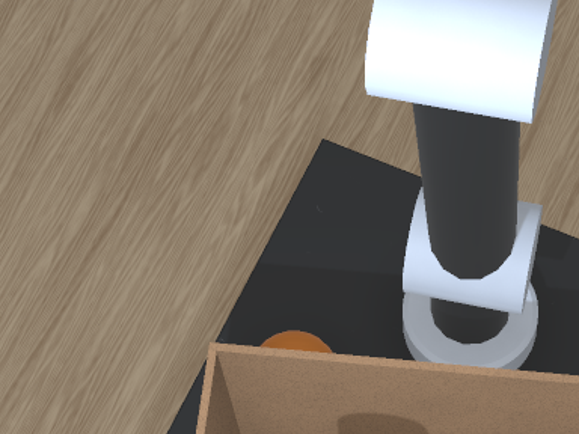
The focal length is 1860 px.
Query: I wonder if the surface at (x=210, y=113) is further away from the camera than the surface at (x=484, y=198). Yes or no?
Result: Yes
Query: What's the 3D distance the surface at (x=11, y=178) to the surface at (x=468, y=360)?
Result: ~1.28 meters
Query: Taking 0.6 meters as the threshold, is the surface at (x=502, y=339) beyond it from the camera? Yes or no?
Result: Yes
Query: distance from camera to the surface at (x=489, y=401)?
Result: ~1.20 meters
